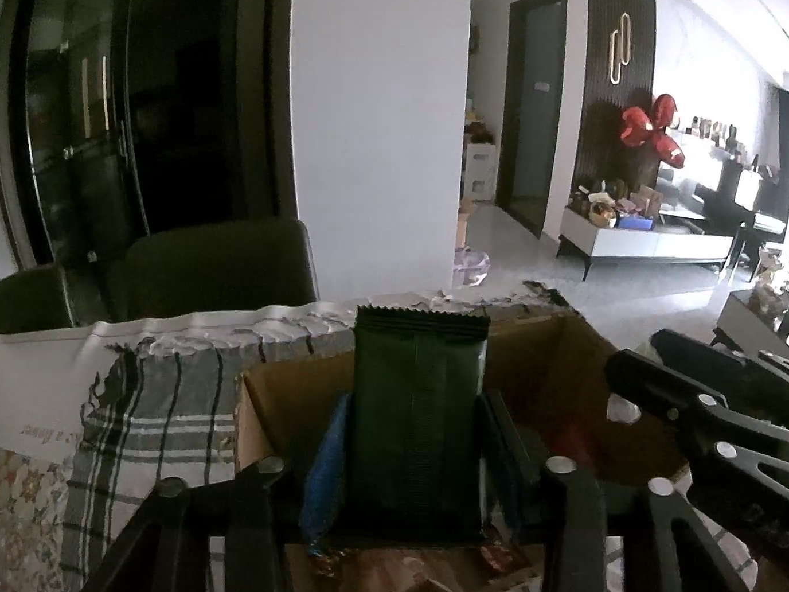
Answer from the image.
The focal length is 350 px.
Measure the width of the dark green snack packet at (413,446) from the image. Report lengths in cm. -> around 4 cm
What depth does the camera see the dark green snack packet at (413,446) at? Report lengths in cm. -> around 11 cm
